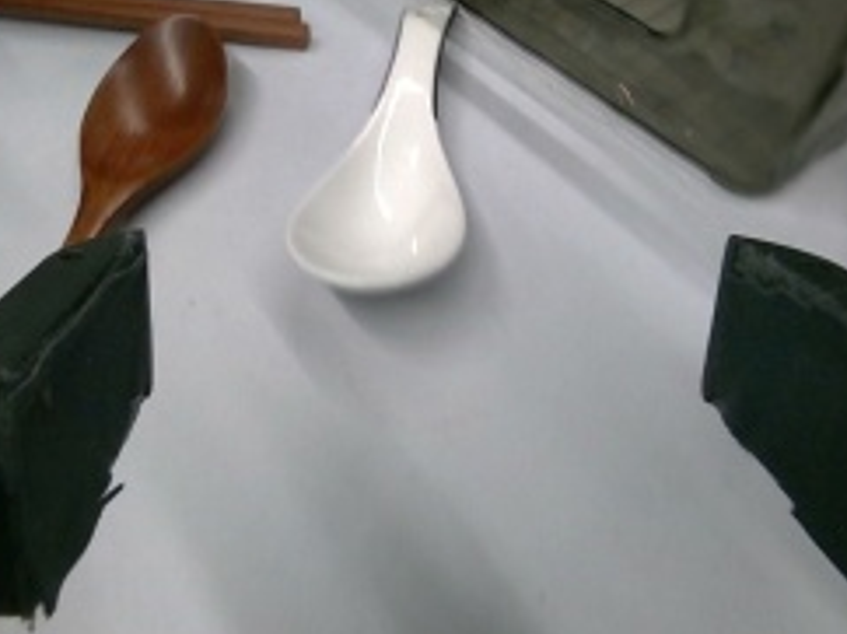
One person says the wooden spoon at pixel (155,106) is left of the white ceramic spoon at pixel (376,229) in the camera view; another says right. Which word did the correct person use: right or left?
left
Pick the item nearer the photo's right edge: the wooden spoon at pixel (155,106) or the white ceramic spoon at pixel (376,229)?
the white ceramic spoon
